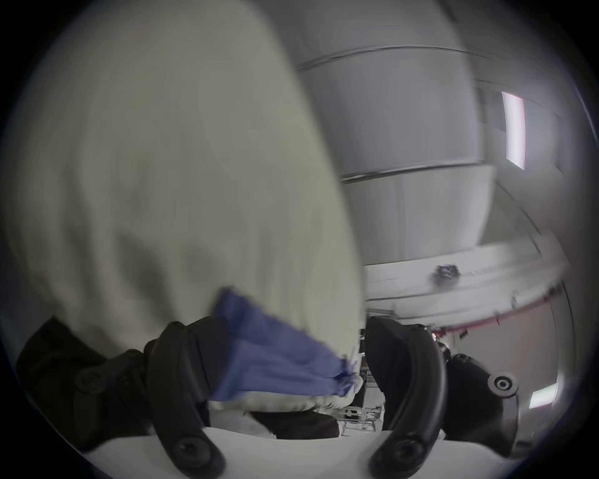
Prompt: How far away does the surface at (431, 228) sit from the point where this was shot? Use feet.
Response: 5.2

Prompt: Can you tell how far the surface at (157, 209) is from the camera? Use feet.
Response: 0.4

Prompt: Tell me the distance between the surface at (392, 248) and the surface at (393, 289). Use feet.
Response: 3.0

